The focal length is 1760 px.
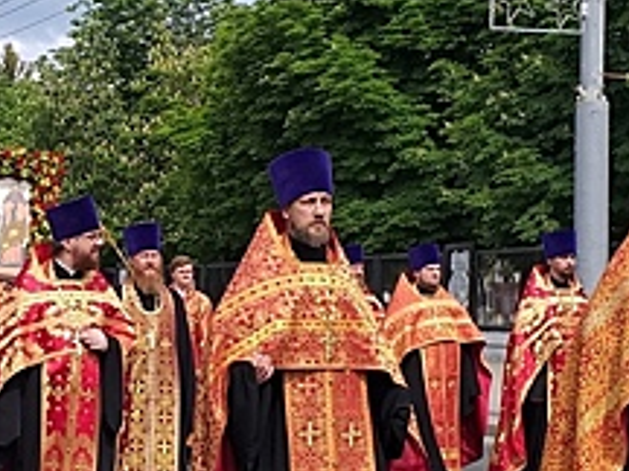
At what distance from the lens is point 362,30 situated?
35.4 meters

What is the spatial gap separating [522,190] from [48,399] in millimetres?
23791

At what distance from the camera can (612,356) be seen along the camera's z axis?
4.30 m

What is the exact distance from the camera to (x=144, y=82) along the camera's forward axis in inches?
1913

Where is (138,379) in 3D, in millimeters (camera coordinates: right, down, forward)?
(-1033, 846, 10311)

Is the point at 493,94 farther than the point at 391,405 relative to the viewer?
Yes

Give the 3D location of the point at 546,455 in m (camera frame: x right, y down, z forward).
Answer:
(0.59, 0.56, 4.56)

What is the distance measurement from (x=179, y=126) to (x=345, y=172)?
794cm

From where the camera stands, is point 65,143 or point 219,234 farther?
point 65,143

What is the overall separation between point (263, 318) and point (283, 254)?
0.26m

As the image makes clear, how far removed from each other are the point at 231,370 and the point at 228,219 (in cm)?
3270

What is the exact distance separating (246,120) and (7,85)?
3786 centimetres

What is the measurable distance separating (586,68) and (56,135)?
3215cm

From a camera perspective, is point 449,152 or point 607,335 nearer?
point 607,335

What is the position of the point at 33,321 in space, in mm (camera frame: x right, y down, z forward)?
(-1379, 420, 8586)

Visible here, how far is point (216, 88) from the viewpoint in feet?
125

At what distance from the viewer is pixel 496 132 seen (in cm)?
3267

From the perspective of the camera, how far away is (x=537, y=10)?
22.0m

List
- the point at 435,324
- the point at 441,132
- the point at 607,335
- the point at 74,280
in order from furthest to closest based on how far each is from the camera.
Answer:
1. the point at 441,132
2. the point at 435,324
3. the point at 74,280
4. the point at 607,335

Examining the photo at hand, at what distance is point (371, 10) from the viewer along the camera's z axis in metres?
35.3

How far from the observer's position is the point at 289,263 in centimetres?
659

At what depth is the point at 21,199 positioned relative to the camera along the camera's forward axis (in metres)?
25.1

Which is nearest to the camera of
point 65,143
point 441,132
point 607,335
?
point 607,335
